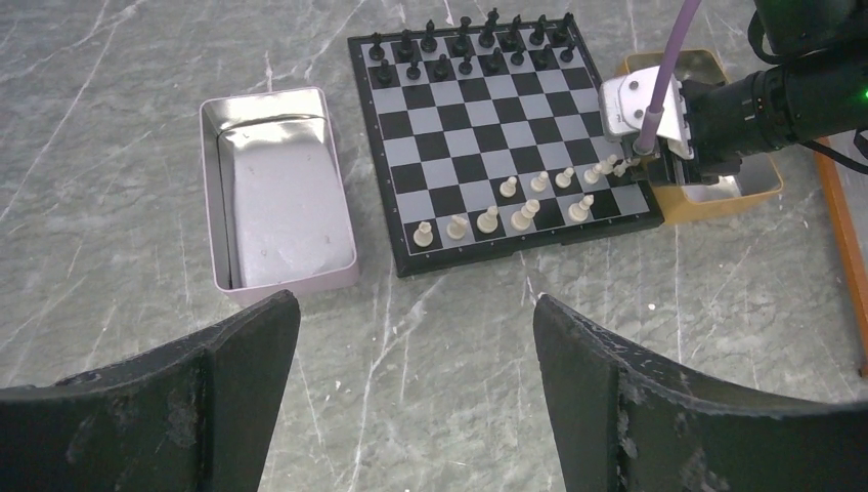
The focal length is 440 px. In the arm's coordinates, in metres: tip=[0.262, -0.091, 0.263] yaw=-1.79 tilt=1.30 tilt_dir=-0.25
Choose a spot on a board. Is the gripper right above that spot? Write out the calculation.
Board: pixel (474, 128)
Spot straight below the gripper: (390, 385)
Error right in the image ≈ 0.074 m
Error up in the image ≈ 0.260 m
Image right, in the arm's axes = (cos(yaw), sin(yaw)) = (cos(-1.79), sin(-1.79)) = (-0.217, -0.976)
Image up, in the arm's axes = (-sin(yaw), cos(yaw)) = (0.976, -0.217)
Move = error right × image right + error up × image up = 0.074 × (-0.217, -0.976) + 0.260 × (0.976, -0.217) = (0.238, -0.129) m
Target = tip + move = (0.262, -0.091) + (0.238, -0.129) = (0.500, -0.220) m
Distance to move = √(0.238² + (-0.129)²) = 0.271 m
Lined up (within 0.02 m)? 0.271 ≥ 0.02, so no
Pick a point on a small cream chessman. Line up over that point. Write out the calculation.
Small cream chessman: pixel (525, 214)
Spot straight below the gripper: (390, 385)
Error right in the image ≈ 0.116 m
Error up in the image ≈ 0.150 m
Image right, in the arm's axes = (cos(yaw), sin(yaw)) = (cos(-1.79), sin(-1.79)) = (-0.217, -0.976)
Image up, in the arm's axes = (-sin(yaw), cos(yaw)) = (0.976, -0.217)
Move = error right × image right + error up × image up = 0.116 × (-0.217, -0.976) + 0.150 × (0.976, -0.217) = (0.121, -0.146) m
Target = tip + move = (0.262, -0.091) + (0.121, -0.146) = (0.383, -0.237) m
Distance to move = √(0.121² + (-0.146)²) = 0.190 m
Already lined up (within 0.02 m)? 0.190 ≥ 0.02, so no
